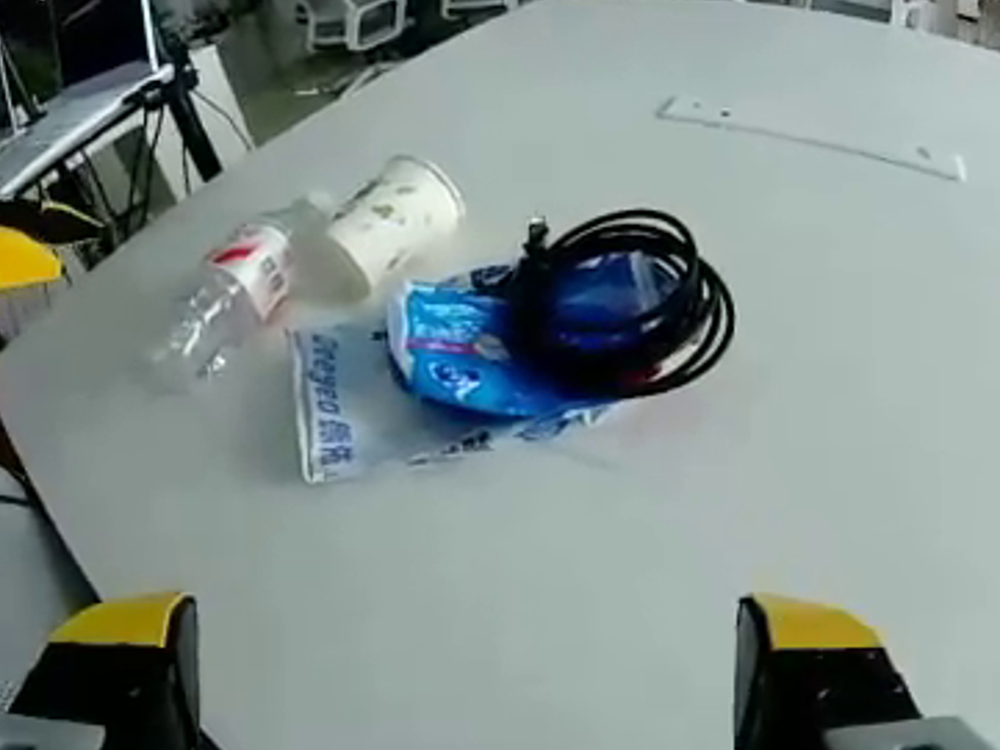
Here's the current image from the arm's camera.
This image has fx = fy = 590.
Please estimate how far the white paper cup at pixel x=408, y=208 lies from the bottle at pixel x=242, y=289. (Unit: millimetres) 114 millimetres.
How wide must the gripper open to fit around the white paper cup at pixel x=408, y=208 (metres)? 0.054 metres.
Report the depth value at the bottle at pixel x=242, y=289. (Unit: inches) 13.6 inches.
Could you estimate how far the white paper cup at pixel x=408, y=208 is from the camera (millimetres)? 352 millimetres.
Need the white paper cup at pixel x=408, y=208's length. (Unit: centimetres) 8.8 centimetres.
